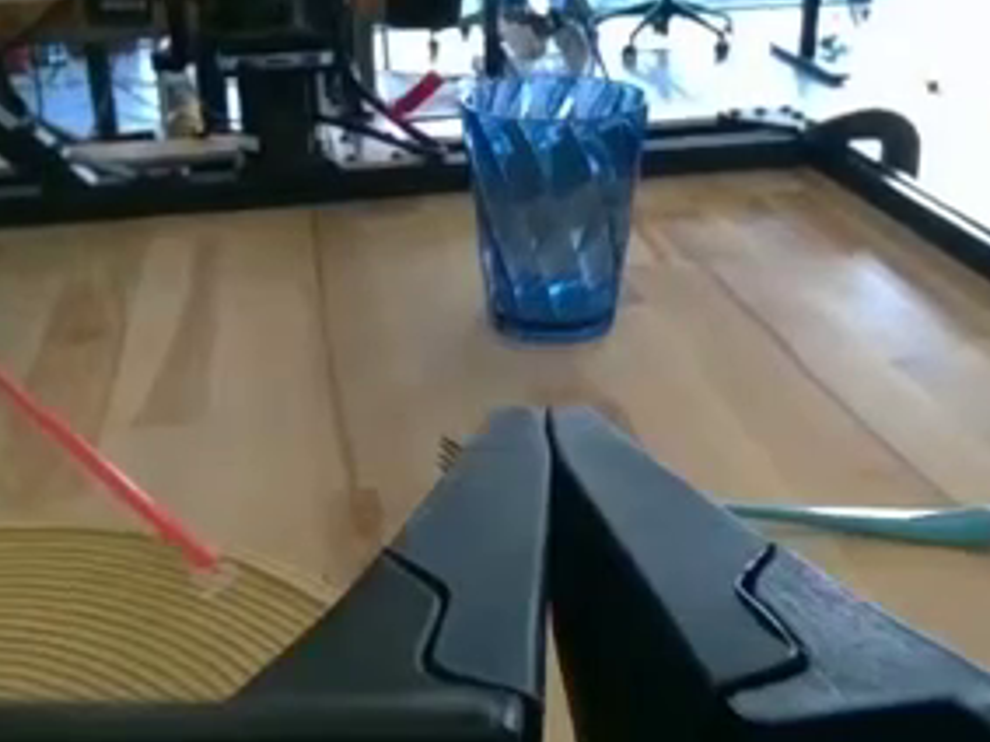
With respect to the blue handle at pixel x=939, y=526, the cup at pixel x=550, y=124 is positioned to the left in the frame.
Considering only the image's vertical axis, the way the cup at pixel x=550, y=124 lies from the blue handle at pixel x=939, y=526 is up.
